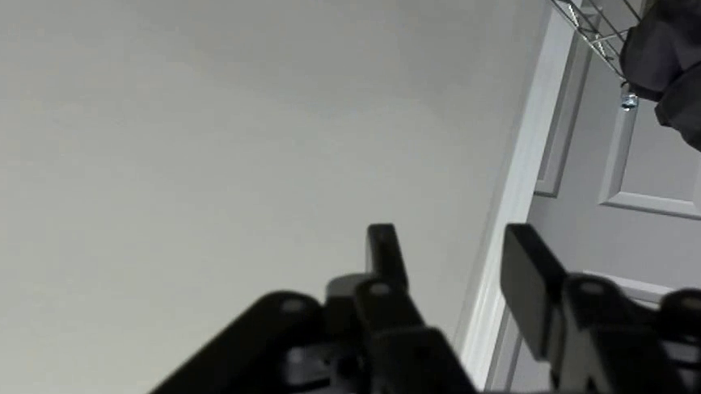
Q: Seen from the camera, which is farther off, the spot at pixel (143, 92) or the spot at pixel (564, 316)?
A: The spot at pixel (143, 92)
Q: Determine whether the spot at pixel (237, 62) or the spot at pixel (64, 101) is closer to the camera.
A: The spot at pixel (64, 101)
Q: Of the spot at pixel (108, 99) and the spot at pixel (296, 19), which one is farther from the camera?
A: The spot at pixel (296, 19)
